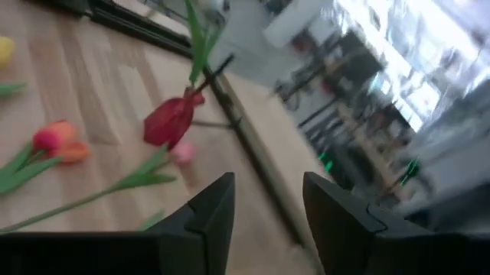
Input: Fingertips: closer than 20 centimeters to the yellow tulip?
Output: No
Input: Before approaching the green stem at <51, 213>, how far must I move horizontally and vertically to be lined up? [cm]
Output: Left: 21.0 centimeters, then down: 10.5 centimeters
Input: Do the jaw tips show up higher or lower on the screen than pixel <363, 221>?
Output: Higher
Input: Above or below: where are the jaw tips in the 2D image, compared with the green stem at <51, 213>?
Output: Above
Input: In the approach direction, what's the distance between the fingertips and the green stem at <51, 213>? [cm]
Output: Approximately 11.2 centimeters
